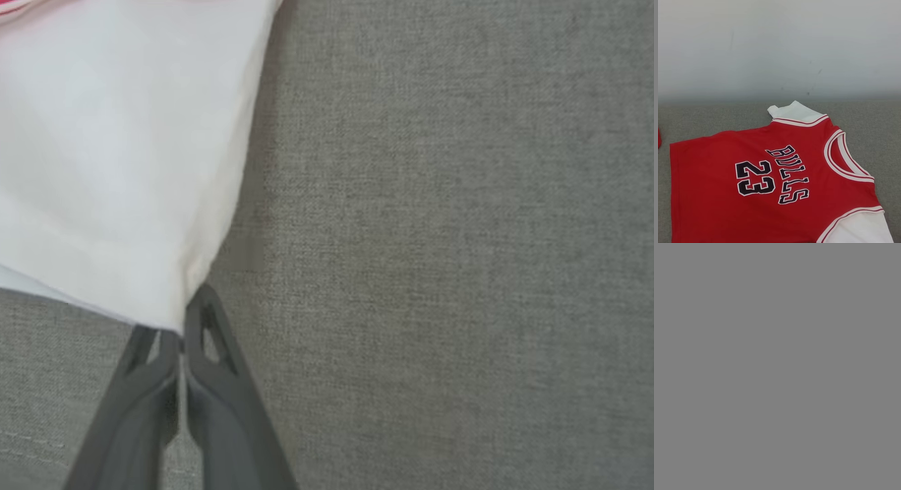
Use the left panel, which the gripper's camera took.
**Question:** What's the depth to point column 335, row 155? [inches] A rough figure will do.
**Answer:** The depth is 6 inches.

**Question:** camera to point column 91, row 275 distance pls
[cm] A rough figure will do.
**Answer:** Maybe 11 centimeters.

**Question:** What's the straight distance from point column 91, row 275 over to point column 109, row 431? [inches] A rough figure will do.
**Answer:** About 2 inches, straight-line.

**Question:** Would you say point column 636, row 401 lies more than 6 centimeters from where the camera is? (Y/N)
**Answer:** Y

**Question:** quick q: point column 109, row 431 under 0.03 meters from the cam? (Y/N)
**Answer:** N

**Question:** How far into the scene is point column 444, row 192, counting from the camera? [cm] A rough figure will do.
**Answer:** Approximately 14 centimeters.

